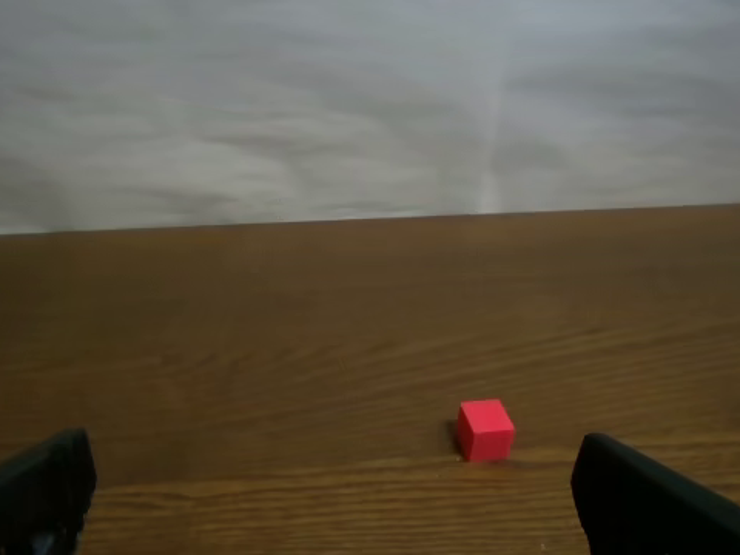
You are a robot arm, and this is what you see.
check: width of the red cube located at column 487, row 429 < 0.01 m?
1) No
2) Yes
1
Range to the red cube located at column 487, row 429?
1) 0.032 m
2) 0.141 m
3) 0.299 m
4) 0.067 m
3
